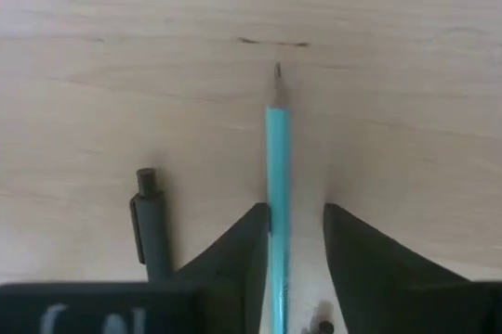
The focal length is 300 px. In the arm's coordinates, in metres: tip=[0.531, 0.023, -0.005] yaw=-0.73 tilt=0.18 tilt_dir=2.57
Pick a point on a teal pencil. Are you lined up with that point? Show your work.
Teal pencil: at (276, 158)
Where the gripper would land: (302, 218)
Offset right in the image ≈ -0.009 m
Offset up in the image ≈ 0.024 m
Image right, in the arm's axes = (cos(yaw), sin(yaw)) = (cos(-0.73), sin(-0.73)) = (0.745, -0.667)
Image up, in the arm's axes = (-sin(yaw), cos(yaw)) = (0.667, 0.745)
Move = offset right · image right + offset up · image up = -0.009 · (0.745, -0.667) + 0.024 · (0.667, 0.745) = (0.009, 0.024) m
Goal = tip + move = (0.531, 0.023) + (0.009, 0.024) = (0.540, 0.047) m
Length of the move = √(0.009² + 0.024²) = 0.026 m
Lined up (within 0.02 m)? 0.026 ≥ 0.02, so no
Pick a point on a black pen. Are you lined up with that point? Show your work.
Black pen: at (149, 227)
Where the gripper would land: (302, 218)
Offset right in the image ≈ -0.055 m
Offset up in the image ≈ -0.004 m
Image right, in the arm's axes = (cos(yaw), sin(yaw)) = (cos(-0.73), sin(-0.73)) = (0.745, -0.667)
Image up, in the arm's axes = (-sin(yaw), cos(yaw)) = (0.667, 0.745)
Move = offset right · image right + offset up · image up = -0.055 · (0.745, -0.667) + (-0.004) · (0.667, 0.745) = (-0.044, 0.034) m
Goal = tip + move = (0.531, 0.023) + (-0.044, 0.034) = (0.487, 0.057) m
Length of the move = √((-0.044)² + 0.034²) = 0.056 m
Lined up (within 0.02 m)? 0.056 ≥ 0.02, so no
